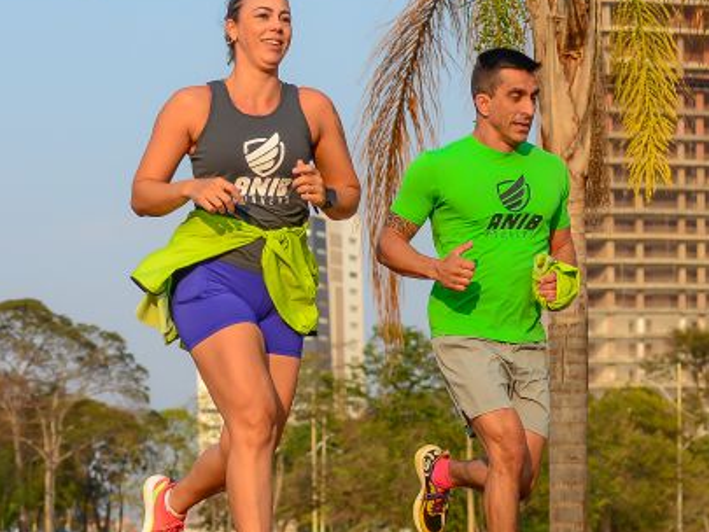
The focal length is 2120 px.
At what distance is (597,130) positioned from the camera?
17311 millimetres

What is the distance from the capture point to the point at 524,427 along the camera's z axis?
28.0 feet

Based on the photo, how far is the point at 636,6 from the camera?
17.6 metres

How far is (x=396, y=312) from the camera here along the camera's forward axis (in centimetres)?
1607

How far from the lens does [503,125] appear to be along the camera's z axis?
8439 mm

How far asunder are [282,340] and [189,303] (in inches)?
13.6

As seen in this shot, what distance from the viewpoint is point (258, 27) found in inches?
289

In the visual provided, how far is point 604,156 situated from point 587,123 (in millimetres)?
1337

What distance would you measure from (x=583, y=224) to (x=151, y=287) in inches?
401

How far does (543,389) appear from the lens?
858cm

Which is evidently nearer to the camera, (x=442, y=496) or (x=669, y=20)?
(x=442, y=496)

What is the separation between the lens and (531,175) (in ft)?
27.6

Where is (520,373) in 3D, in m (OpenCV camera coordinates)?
(0.66, 0.43, 8.47)

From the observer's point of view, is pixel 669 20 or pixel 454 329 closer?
pixel 454 329

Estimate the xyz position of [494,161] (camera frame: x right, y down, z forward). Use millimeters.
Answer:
(555, -413, 8438)

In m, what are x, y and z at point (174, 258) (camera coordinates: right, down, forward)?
(-0.62, -0.03, 7.24)

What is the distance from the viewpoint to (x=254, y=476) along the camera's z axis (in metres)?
7.00

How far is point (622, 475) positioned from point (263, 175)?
64720 millimetres

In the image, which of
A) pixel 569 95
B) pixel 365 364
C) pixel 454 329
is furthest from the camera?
pixel 365 364

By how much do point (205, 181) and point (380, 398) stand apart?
61032mm

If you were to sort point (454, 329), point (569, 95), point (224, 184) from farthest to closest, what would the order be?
point (569, 95), point (454, 329), point (224, 184)

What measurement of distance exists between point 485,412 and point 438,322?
1.34 ft

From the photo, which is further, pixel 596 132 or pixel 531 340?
pixel 596 132
